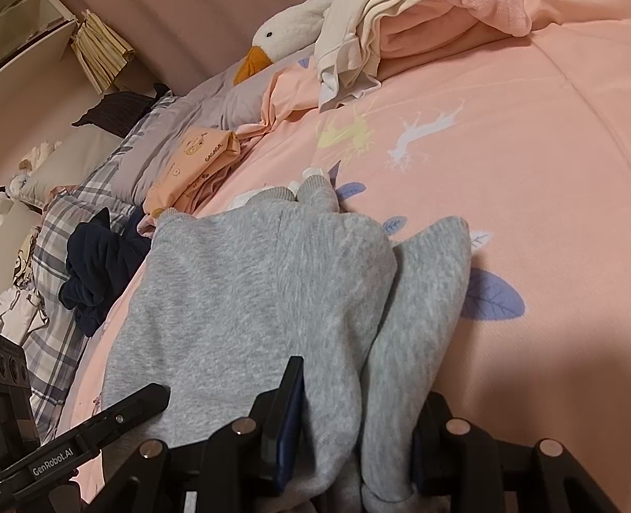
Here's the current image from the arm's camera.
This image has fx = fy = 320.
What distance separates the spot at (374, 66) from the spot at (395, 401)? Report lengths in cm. ~37.7 cm
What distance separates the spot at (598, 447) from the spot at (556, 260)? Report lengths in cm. ~7.9 cm
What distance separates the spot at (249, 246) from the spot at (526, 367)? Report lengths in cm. ~16.3 cm
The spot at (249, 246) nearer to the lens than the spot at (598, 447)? Nope
